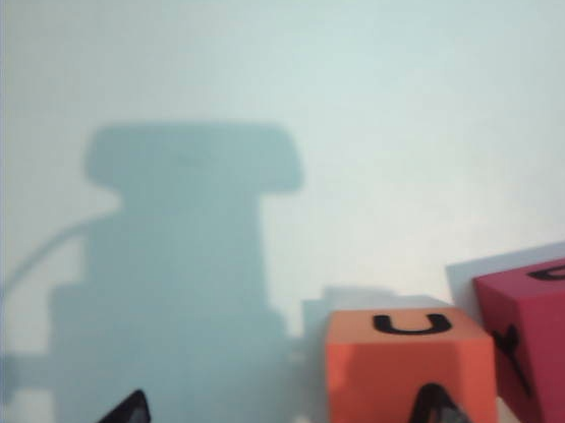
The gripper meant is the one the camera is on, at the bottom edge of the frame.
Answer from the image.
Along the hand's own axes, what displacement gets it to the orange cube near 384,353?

Right by 24 millimetres, down by 23 millimetres and forward by 40 millimetres

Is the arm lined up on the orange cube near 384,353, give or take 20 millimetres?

No

